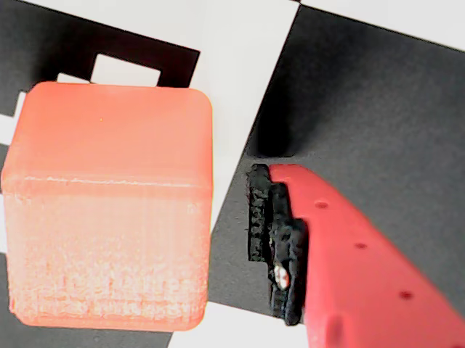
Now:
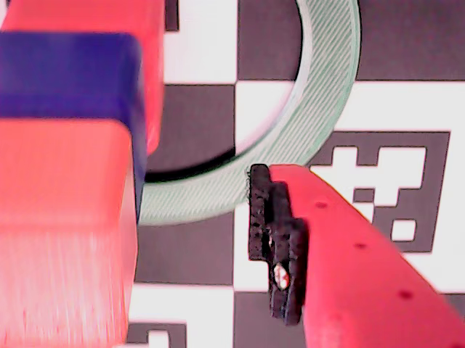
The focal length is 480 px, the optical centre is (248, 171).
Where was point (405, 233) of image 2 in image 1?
out of view
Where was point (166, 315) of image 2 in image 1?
out of view
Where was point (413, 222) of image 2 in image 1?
out of view
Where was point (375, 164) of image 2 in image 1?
out of view
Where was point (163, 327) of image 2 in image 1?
out of view
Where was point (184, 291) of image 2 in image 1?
out of view
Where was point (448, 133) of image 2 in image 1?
out of view
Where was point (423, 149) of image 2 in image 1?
out of view
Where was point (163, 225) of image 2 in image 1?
out of view
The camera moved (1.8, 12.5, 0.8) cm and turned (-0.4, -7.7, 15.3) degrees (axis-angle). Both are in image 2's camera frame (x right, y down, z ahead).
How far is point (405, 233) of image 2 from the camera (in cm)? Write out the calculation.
Match in image 1: out of view, so can't triangulate
Estimated depth ≈ 11.1 cm
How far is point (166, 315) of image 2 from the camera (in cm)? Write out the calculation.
Match in image 1: out of view, so can't triangulate
Estimated depth ≈ 12.1 cm
